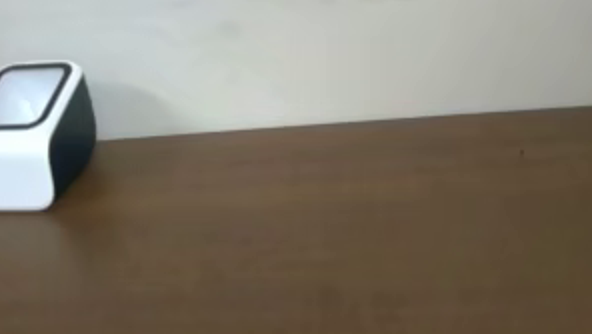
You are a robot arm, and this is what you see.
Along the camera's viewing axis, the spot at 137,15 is 23.3 inches out.
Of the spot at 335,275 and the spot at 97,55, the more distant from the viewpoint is the spot at 97,55.
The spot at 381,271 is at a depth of 16.3 inches.
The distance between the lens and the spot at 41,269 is 17.7 inches.
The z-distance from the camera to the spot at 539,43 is 23.4 inches.
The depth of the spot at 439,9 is 22.9 inches.
